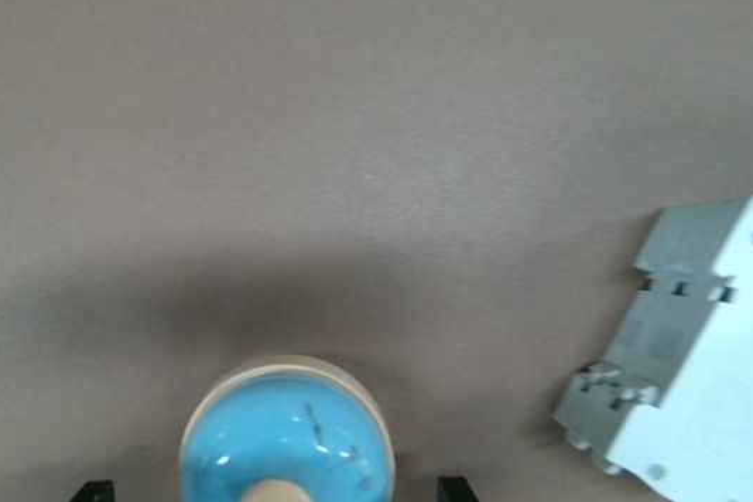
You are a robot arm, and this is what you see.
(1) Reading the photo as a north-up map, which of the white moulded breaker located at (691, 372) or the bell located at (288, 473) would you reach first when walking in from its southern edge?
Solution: the bell
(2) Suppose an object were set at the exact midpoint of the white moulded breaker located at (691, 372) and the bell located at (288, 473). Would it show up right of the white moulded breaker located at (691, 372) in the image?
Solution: no
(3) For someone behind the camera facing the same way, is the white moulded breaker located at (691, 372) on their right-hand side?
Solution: yes
